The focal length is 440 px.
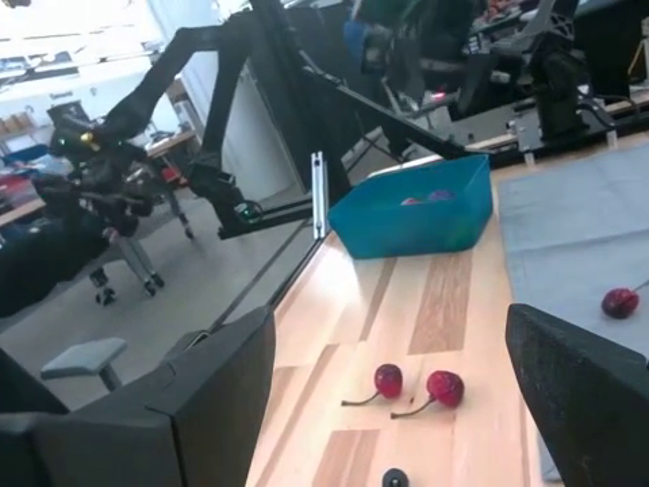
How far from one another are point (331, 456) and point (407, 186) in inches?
15.37

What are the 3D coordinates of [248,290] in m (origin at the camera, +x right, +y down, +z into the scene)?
(-0.481, 0.298, 2.831)

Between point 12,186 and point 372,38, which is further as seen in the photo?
point 12,186

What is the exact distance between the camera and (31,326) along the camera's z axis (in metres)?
3.949

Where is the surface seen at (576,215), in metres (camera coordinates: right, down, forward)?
(0.264, -0.029, 0.441)

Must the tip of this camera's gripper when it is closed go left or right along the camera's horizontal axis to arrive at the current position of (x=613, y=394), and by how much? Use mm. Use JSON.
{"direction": "right", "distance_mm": 29}

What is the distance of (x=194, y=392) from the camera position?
65 millimetres

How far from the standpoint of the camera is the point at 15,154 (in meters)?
4.011

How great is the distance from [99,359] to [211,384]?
96.6 cm

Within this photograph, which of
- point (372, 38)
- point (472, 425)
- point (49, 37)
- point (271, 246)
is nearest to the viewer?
point (472, 425)

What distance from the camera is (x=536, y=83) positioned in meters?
0.590

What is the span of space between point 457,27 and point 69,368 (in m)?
0.936

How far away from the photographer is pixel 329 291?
51.6 cm

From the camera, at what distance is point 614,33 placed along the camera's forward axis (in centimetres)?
87.8

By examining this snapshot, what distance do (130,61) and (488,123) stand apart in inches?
167.91

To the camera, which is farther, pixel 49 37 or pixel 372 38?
pixel 49 37

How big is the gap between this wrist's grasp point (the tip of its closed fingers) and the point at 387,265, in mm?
411

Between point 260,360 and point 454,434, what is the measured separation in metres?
0.225

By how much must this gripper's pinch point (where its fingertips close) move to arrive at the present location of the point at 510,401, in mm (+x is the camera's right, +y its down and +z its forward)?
(104, 83, 167)

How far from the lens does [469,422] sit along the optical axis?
0.899 feet

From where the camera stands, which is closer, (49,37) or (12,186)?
(12,186)

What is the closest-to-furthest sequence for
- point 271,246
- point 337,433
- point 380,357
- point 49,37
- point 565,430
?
point 565,430, point 337,433, point 380,357, point 271,246, point 49,37

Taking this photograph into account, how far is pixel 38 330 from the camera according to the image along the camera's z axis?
3.760 m

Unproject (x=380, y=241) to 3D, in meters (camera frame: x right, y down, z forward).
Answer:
(0.068, -0.002, 0.524)

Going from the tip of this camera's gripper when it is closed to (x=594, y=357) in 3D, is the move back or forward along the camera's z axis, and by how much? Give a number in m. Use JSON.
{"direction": "back", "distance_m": 0.036}

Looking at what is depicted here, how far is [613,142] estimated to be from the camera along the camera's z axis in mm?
563

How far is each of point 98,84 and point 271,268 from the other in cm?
276.3
